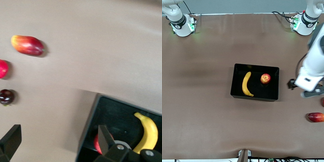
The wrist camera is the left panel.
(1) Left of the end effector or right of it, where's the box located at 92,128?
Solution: Right.
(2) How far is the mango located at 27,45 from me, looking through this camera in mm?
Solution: 441 mm.
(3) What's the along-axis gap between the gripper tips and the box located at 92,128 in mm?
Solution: 330 mm.
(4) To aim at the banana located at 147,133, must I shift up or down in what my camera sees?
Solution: Down.
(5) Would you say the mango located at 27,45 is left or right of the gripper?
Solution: Left.
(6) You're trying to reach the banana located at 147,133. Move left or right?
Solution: Right.
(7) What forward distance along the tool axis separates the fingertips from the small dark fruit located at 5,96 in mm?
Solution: 309 mm.
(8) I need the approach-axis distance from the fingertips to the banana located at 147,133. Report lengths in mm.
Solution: 276 mm.
